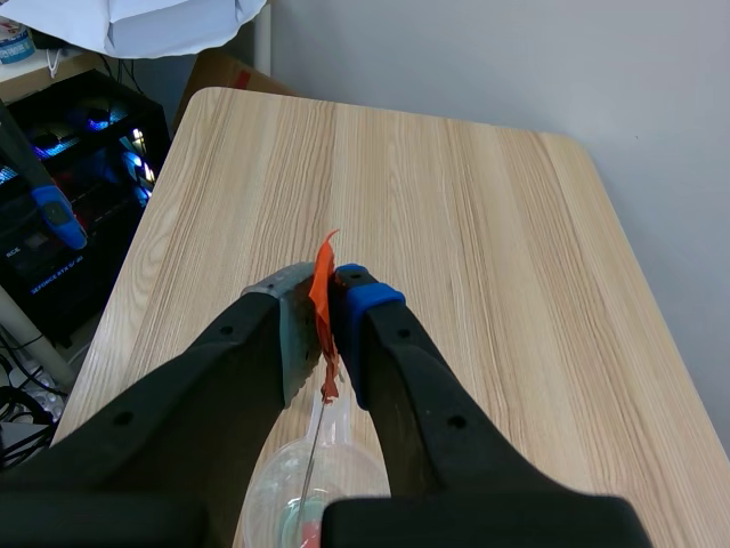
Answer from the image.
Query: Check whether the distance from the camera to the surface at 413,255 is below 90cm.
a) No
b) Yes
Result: b
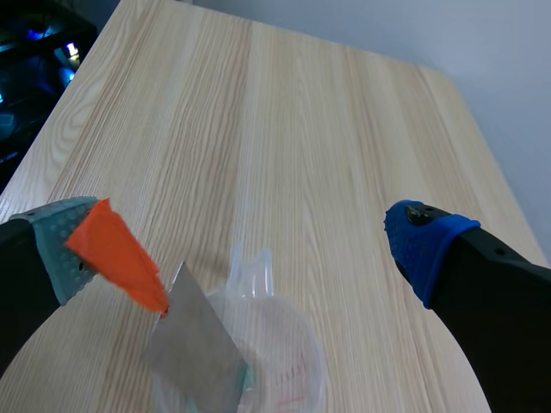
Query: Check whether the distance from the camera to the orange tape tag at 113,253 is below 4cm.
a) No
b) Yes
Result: a
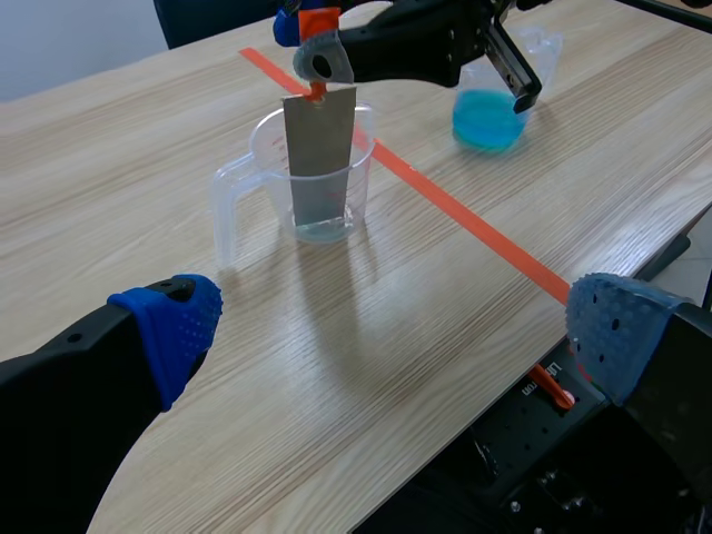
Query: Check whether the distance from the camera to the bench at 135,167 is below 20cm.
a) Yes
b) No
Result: b
